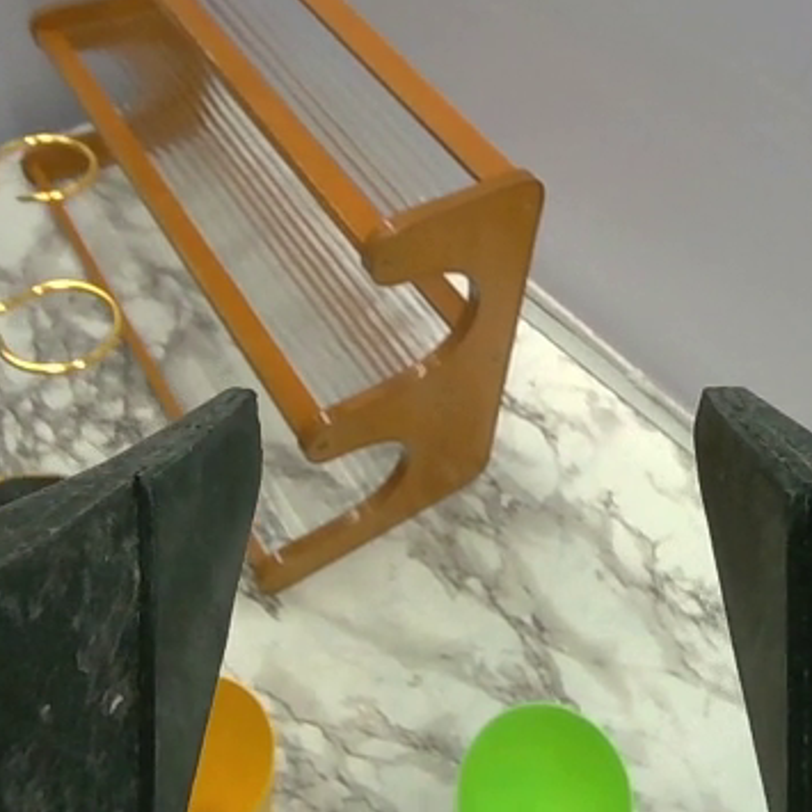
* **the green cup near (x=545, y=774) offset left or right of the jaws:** Right: 2 centimeters.
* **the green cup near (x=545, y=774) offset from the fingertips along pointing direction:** 2 centimeters.
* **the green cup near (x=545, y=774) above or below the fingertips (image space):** Below.
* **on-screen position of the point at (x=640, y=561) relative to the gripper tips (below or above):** Below.
